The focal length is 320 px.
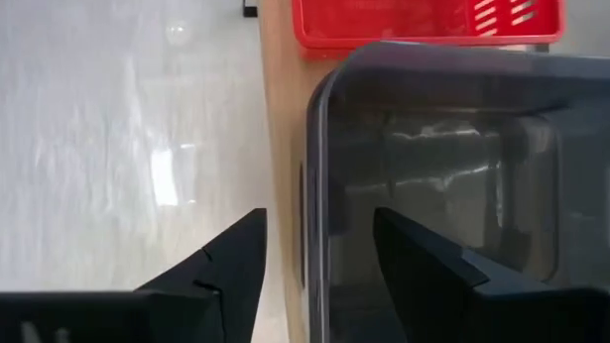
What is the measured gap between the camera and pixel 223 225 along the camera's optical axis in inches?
13.96

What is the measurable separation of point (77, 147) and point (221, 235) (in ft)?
1.058

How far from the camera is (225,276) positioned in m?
0.062

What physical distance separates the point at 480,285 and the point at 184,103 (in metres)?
0.341

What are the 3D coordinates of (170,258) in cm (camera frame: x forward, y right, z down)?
(34.2, -14.5, 9.3)

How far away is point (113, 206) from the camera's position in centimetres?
33.0

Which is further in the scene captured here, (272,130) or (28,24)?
(28,24)

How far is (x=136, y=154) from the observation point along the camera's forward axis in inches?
13.20

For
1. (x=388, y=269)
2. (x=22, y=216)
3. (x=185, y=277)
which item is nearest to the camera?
(x=185, y=277)

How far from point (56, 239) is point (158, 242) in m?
0.098

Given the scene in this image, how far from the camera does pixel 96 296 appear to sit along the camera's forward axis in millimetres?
35

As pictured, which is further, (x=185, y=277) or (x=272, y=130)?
(x=272, y=130)

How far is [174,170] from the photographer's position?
13.52 inches

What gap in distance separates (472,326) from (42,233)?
392 millimetres

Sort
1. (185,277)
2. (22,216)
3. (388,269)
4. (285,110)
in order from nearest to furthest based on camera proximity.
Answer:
(185,277) < (388,269) < (285,110) < (22,216)

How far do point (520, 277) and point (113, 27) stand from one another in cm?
39.9

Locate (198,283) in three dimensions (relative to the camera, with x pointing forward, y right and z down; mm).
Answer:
(60, -20, 21)

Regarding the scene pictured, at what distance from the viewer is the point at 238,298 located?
0.068 meters

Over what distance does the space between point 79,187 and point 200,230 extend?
0.423 feet

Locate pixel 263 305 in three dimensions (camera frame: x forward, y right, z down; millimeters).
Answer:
(364, -47, 152)

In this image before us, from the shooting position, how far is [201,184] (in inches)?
13.76

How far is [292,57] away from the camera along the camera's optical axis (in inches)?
8.66

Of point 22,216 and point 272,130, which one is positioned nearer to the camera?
point 272,130
